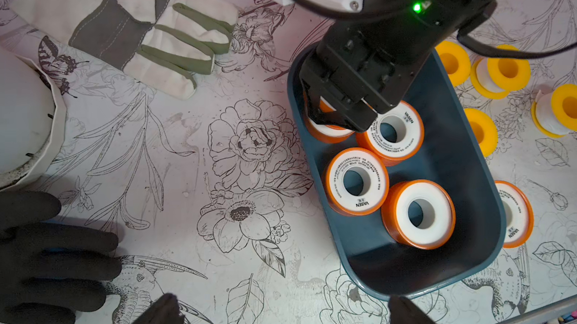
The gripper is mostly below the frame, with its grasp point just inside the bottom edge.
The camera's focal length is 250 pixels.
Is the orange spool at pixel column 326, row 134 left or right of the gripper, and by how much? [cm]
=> right 4.6 cm
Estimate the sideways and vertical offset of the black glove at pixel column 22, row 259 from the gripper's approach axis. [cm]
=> left 25.6 cm; down 9.2 cm
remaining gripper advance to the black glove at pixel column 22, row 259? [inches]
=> 4.5 in
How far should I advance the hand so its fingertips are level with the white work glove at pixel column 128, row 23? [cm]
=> 29.8 cm
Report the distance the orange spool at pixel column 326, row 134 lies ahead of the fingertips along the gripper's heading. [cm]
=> 21.0 cm
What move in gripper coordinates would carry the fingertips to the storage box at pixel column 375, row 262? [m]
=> right 0.102 m; down 0.127 m; forward 0.144 m
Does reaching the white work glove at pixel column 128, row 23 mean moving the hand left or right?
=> left
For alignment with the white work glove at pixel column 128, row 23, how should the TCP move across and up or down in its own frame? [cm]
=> left 20.1 cm; up 10.3 cm
